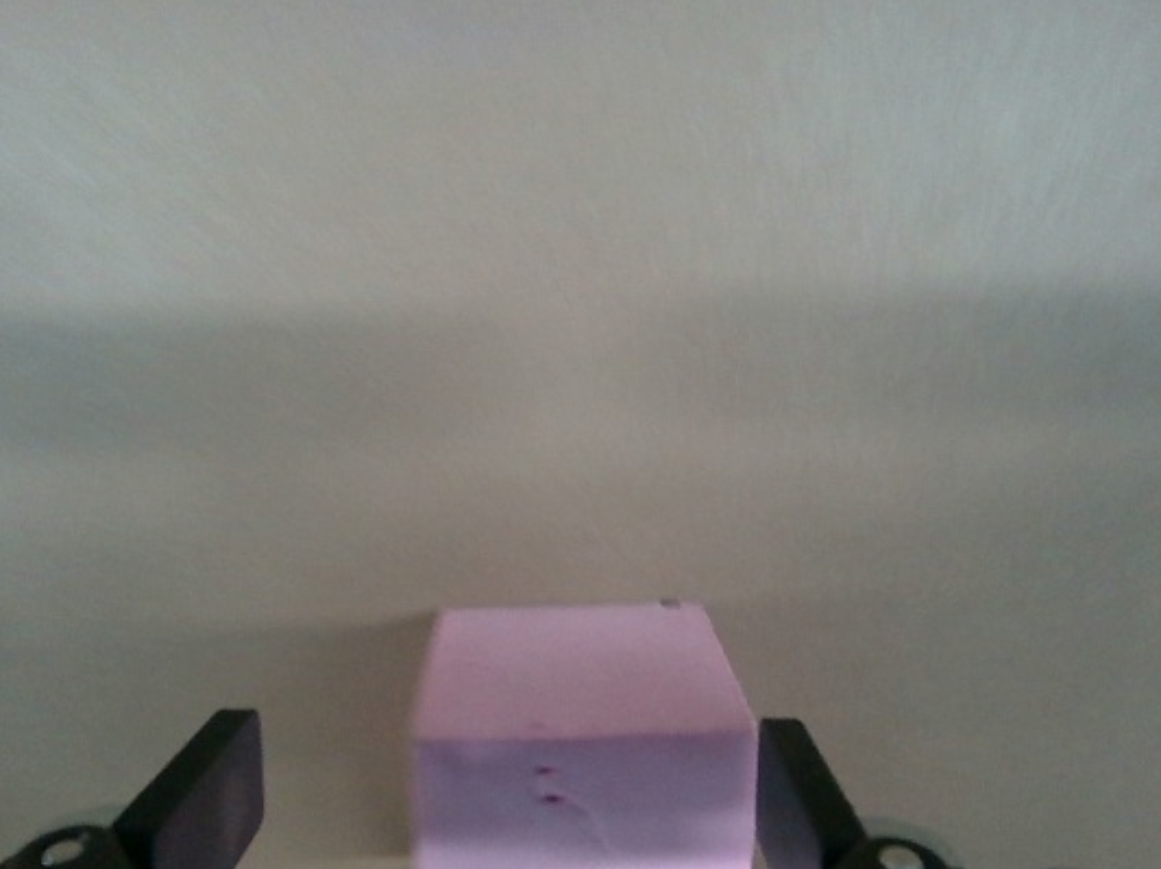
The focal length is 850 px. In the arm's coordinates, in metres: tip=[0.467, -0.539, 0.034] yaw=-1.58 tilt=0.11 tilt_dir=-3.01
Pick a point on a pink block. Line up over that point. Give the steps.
Pink block: at (584, 769)
Spot straight below the gripper: (511, 761)
Offset right in the picture: about 0.014 m
Offset up in the picture: about 0.005 m
Picture right, in the arm's axes = (cos(yaw), sin(yaw)) = (cos(-1.58), sin(-1.58)) = (-0.009, -1.000)
Picture up, in the arm's axes = (-sin(yaw), cos(yaw)) = (1.000, -0.009)
Move = offset right * picture right + offset up * picture up = 0.014 * (-0.009, -1.000) + 0.005 * (1.000, -0.009) = (0.005, -0.014) m
Goal = tip + move = (0.467, -0.539) + (0.005, -0.014) = (0.472, -0.553) m
Length of the move = sqrt(0.005^2 + (-0.014)^2) = 0.015 m
Lined up already (within 0.02 m)? 0.015 < 0.02, so yes
